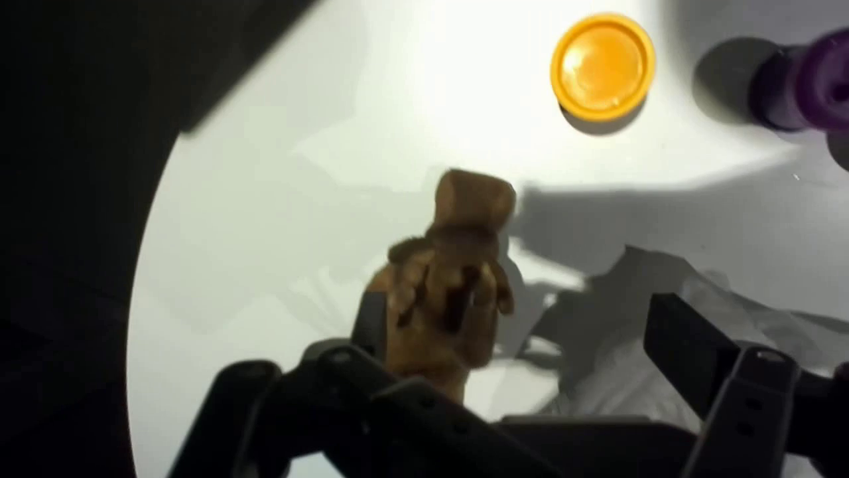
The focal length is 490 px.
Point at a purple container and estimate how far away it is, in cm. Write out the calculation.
Location: (800, 81)
Edges: (798, 46), (798, 129)
Apparent span = 129 - 46 = 83 px
Real span ≈ 4.1 cm
Distance = focal length · real span / apparent span = 490 · 4.1 / 83 = 24.2 cm
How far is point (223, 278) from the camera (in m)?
0.40
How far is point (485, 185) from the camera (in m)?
0.30
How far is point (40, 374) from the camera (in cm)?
125.5
